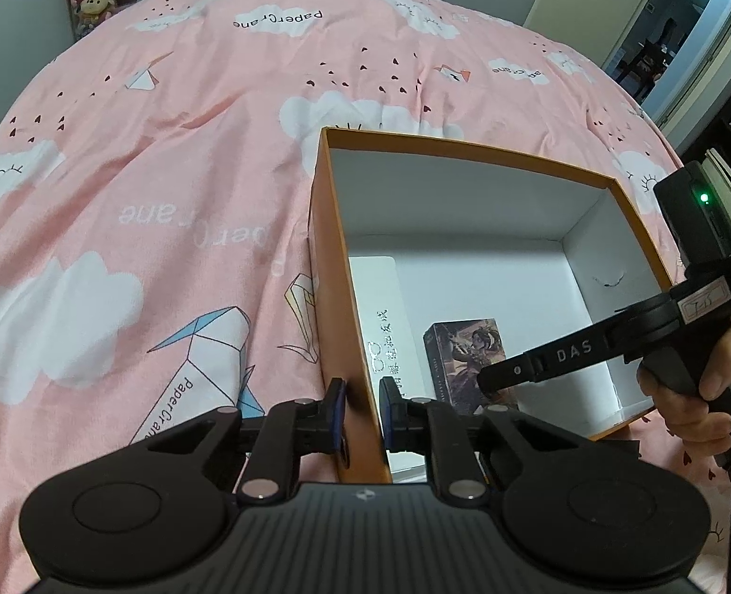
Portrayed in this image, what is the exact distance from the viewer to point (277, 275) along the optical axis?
27.1cm

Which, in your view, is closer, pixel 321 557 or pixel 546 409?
pixel 321 557

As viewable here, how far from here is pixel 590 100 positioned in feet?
2.05

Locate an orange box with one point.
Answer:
(336, 279)

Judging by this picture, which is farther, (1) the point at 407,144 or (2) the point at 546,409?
(2) the point at 546,409

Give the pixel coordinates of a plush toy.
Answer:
[95,8]

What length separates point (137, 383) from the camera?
6.93 inches

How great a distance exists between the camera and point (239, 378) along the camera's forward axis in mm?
210

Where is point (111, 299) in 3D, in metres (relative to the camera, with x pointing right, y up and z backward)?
(-0.163, -0.001, -0.184)

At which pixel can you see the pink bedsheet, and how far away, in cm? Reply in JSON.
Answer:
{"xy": [174, 175], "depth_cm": 24.9}

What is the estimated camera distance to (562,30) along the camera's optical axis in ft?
4.80

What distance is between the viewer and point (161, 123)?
30.8cm

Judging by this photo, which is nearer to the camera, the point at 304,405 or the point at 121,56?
the point at 304,405

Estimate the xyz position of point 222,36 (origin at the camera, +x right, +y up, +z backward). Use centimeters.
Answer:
(-23.5, 43.2, -42.8)

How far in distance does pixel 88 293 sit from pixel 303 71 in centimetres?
42.6

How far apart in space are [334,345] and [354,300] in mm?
46

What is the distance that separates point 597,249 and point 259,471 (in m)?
0.38

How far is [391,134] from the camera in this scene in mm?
219

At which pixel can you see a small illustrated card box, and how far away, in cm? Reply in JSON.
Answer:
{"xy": [468, 360], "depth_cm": 24.2}

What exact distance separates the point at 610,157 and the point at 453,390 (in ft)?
1.70

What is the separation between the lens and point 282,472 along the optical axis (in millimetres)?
64
